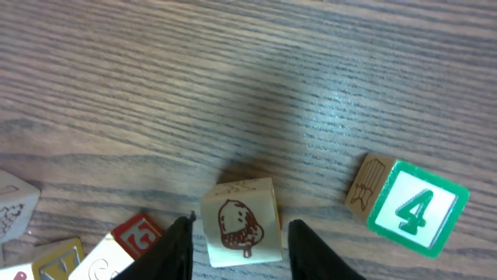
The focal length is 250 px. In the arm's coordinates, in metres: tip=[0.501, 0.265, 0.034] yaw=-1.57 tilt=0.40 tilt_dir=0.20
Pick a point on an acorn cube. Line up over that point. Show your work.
Acorn cube: pixel (237, 218)
Going straight down, the gripper lands at: (247, 225)
Gap right in the picture ≈ -0.004 m
Gap up in the picture ≈ 0.003 m
Picture right, in the arm's axes = (cos(yaw), sin(yaw)) = (cos(-1.57), sin(-1.57)) = (0.001, -1.000)
Picture up, in the arm's axes = (-sin(yaw), cos(yaw)) = (1.000, 0.001)
Move = gap right × picture right + gap up × picture up = -0.004 × (0.001, -1.000) + 0.003 × (1.000, 0.001) = (0.003, 0.004) m
New position = tip + move = (0.501, 0.265) + (0.003, 0.004) = (0.504, 0.269) m
Length of the move = √(0.003² + 0.004²) = 0.005 m
Lined up before moving (within 0.02 m)? 0.005 < 0.02, so yes
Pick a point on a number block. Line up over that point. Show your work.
Number block: pixel (409, 208)
Going straight down, the gripper lands at: (247, 225)
Gap right in the picture ≈ 0.062 m
Gap up in the picture ≈ 0.010 m
Picture right, in the arm's axes = (cos(yaw), sin(yaw)) = (cos(-1.57), sin(-1.57)) = (0.001, -1.000)
Picture up, in the arm's axes = (-sin(yaw), cos(yaw)) = (1.000, 0.001)
Move = gap right × picture right + gap up × picture up = 0.062 × (0.001, -1.000) + 0.010 × (1.000, 0.001) = (0.010, -0.062) m
New position = tip + move = (0.501, 0.265) + (0.010, -0.062) = (0.511, 0.203) m
Length of the move = √(0.010² + (-0.062)²) = 0.063 m
Lined up before moving (within 0.02 m)? 0.063 ≥ 0.02, so no
